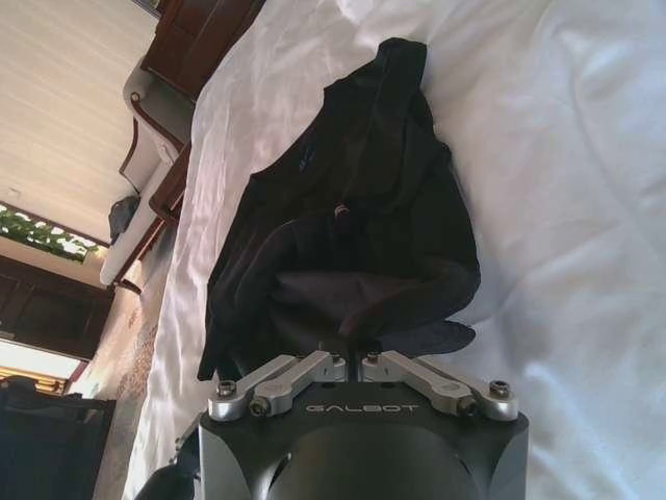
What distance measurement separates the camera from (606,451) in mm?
202

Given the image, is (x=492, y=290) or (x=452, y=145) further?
(x=452, y=145)

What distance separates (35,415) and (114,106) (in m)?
2.464

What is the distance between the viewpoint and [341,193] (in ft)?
1.536

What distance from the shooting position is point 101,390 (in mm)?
3584

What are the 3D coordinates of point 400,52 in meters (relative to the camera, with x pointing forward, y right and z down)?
(0.450, 0.081, -0.223)

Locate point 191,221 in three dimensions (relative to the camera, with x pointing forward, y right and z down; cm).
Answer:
(99.2, -33.0, -7.8)

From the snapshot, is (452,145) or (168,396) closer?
(452,145)

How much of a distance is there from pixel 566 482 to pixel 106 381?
4.073 meters

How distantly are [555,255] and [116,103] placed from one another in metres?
3.903

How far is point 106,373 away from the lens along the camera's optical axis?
366.9 cm

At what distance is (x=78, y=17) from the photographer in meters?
2.961

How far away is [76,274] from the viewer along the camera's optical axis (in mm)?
4812

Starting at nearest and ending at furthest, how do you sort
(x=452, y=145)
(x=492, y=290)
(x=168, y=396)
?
1. (x=492, y=290)
2. (x=452, y=145)
3. (x=168, y=396)

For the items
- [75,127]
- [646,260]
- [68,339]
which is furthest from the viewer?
[68,339]

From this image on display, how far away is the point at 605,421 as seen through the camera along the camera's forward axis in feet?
0.678

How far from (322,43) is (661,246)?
667 mm

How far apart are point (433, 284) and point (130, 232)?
3692 mm

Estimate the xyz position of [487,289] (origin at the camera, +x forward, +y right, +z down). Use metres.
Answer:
(0.282, 0.111, 0.025)

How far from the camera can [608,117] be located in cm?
25.8

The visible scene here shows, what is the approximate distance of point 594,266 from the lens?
235mm

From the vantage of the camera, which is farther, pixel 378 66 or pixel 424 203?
pixel 378 66

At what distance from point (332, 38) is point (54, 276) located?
16.589 feet
